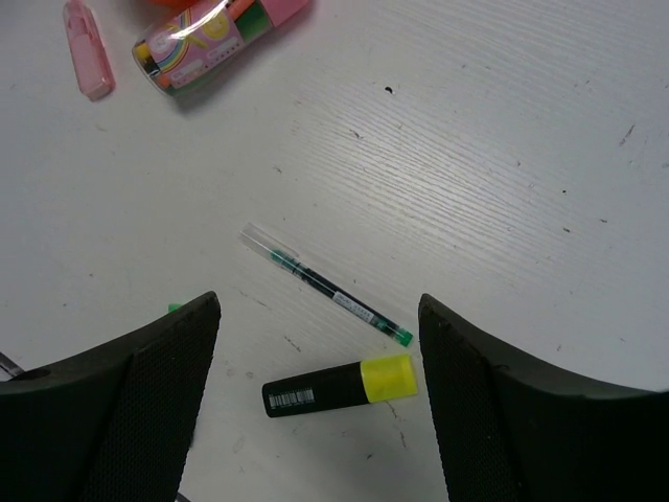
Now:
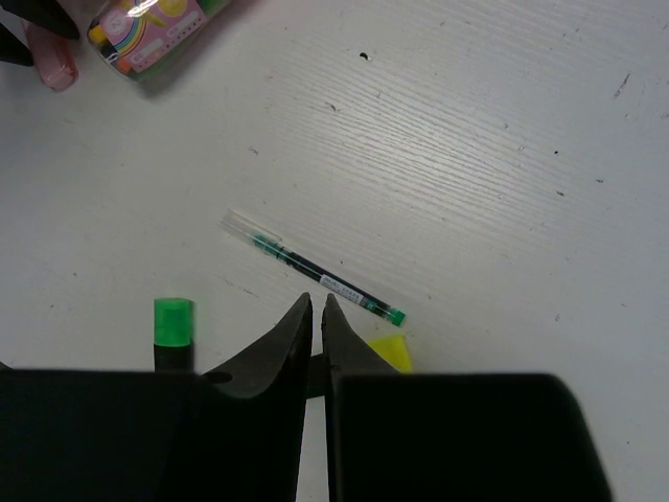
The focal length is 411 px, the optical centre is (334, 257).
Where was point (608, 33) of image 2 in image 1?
[616, 87]
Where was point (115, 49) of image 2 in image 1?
[157, 66]
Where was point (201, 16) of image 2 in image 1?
[239, 41]
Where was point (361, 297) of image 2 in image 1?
[371, 316]
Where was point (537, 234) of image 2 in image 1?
[543, 267]
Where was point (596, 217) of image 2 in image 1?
[599, 254]
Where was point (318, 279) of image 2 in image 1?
[331, 296]
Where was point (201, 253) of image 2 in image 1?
[218, 263]
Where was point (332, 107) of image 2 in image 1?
[356, 134]
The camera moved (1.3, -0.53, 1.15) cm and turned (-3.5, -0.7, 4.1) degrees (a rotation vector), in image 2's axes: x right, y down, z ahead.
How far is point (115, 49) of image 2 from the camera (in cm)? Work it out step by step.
Same point in image 1: (157, 66)
Lens distortion: small
With the camera's turn undone = (157, 66) rotated by (3.5, 0.7, -4.1) degrees = (143, 49)
Disparity in x = 143 - 115 = 28 px
Pixels from centre = 143 - 334 = -191 px
Depth = (focal length * move right - pixels from centre * move ahead) / disparity = (411 * 1.3 - (-191) * 1.15) / 28 = (534.3 - (-219.65)) / 28 = 753.95 / 28 = 26.9 cm
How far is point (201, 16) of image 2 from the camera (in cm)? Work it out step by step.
Same point in image 1: (239, 41)
Lens distortion: small
With the camera's turn undone = (239, 41) rotated by (3.5, 0.7, -4.1) degrees = (225, 16)
Disparity in x = 225 - 201 = 24 px
Pixels from centre = 225 - 334 = -109 px
Depth = (focal length * move right - pixels from centre * move ahead) / disparity = (411 * 1.3 - (-109) * 1.15) / 24 = (534.3 - (-125.35)) / 24 = 659.65 / 24 = 27.5 cm
